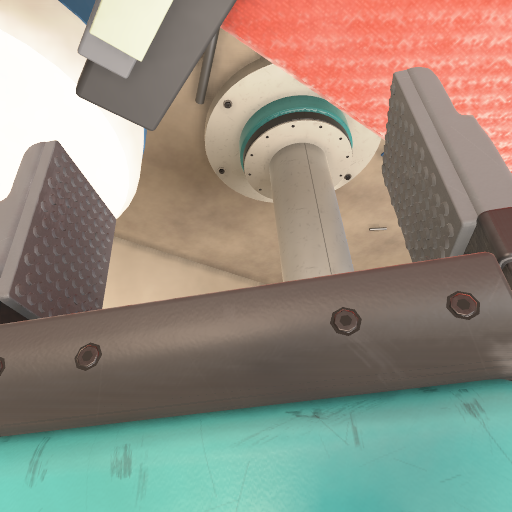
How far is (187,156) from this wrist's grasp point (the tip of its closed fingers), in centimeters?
122.8

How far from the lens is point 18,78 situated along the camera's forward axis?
40.2cm

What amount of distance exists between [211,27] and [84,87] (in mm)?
90

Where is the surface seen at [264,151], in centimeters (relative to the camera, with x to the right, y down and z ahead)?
(2.4, -29.1, 112.5)

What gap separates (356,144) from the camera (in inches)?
49.20

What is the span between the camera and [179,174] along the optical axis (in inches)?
53.71

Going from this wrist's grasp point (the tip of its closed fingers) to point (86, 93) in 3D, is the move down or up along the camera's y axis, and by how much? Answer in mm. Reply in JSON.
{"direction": "up", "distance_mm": 73}

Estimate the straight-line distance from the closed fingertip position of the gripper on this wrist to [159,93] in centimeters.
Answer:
16.5

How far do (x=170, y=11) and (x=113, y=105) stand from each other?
0.245 feet

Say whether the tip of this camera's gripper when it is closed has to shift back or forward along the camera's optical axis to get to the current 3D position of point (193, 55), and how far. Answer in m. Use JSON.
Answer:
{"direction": "forward", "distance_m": 0.117}

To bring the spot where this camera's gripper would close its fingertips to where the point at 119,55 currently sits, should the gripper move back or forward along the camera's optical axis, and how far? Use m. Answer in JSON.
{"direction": "forward", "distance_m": 0.106}

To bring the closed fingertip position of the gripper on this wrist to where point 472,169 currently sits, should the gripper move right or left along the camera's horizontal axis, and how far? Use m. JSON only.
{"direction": "right", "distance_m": 0.052}

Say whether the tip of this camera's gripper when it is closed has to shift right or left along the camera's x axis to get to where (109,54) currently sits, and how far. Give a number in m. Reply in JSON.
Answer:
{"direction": "left", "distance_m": 0.077}

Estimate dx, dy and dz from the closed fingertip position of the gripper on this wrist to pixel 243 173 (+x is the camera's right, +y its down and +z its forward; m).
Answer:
(-0.033, -0.238, 1.191)

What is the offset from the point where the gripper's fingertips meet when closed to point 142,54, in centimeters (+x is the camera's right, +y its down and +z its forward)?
(-5.7, -8.4, 10.3)

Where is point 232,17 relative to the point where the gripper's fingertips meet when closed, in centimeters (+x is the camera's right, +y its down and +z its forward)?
(-0.7, -11.3, 11.7)

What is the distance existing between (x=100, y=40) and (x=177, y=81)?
0.050 meters

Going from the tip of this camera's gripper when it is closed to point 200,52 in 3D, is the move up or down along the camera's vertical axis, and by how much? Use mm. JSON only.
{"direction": "up", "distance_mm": 91}

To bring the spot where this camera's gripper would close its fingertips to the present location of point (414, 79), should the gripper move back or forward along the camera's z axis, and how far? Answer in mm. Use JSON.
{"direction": "back", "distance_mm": 25}

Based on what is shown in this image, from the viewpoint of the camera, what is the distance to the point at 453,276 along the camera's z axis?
0.211 feet
